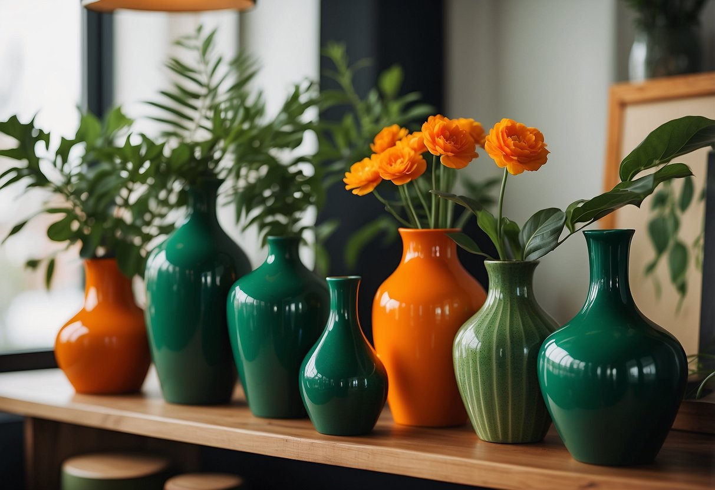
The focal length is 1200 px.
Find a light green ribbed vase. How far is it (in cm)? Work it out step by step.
Pixel: (504, 358)
Opposite edges: (501, 442), (507, 262)
Span in the image = √((507 − 501)² + (442 − 262)²) = 180 px
Real span ≈ 22.9 cm
Distance from the camera = focal length × real span / span in the image = 1200 × 22.9 / 180 = 152.7 cm
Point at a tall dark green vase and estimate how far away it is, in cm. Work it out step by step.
Pixel: (611, 367)
Opposite edges: (607, 230), (615, 463)
Span in the image = √((615 − 607)² + (463 − 230)²) = 233 px
Real span ≈ 27.7 cm
Distance from the camera = focal length × real span / span in the image = 1200 × 27.7 / 233 = 142.7 cm
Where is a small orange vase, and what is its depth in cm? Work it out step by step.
Pixel: (424, 328)
Opposite edges: (419, 425), (428, 229)
Span in the image = √((428 − 419)² + (425 − 229)²) = 196 px
Real span ≈ 26.8 cm
Distance from the camera = focal length × real span / span in the image = 1200 × 26.8 / 196 = 164.1 cm
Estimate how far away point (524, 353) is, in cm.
150.1
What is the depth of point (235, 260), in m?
1.826
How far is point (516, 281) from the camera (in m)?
1.530
